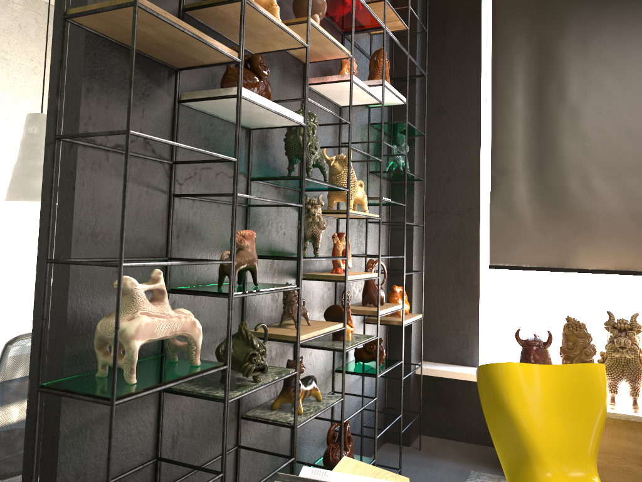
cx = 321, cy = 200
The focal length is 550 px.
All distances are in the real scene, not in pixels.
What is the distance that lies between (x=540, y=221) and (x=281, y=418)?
2.61 metres

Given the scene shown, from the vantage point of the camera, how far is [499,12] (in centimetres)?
431

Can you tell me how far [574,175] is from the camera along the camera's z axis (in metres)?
3.97

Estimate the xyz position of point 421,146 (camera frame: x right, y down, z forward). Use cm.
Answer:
(79, -43, 437)

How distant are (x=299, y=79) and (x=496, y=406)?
192 cm

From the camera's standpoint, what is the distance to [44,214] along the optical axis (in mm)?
1564

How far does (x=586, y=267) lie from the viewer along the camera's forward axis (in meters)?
3.91

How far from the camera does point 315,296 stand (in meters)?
3.02

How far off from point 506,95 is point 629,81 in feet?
2.70

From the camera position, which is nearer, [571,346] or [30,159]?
[30,159]

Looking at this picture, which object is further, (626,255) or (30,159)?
(626,255)

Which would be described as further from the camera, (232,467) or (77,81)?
(232,467)

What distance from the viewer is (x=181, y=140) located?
6.58ft

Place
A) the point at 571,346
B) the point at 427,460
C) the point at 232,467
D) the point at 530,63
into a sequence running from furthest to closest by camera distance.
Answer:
the point at 530,63 → the point at 427,460 → the point at 571,346 → the point at 232,467

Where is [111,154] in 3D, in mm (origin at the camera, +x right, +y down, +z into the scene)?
(-643, -144, 1706)

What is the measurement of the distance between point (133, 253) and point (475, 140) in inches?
124

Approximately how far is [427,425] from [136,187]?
3.36 metres

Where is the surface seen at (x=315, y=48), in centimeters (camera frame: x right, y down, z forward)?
(-3, -74, 268)

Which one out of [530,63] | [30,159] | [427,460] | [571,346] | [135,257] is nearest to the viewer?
[30,159]

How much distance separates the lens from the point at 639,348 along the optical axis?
10.6ft

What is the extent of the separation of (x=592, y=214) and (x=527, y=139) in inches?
28.1

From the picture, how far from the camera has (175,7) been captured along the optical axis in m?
1.98

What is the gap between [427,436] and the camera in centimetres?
427
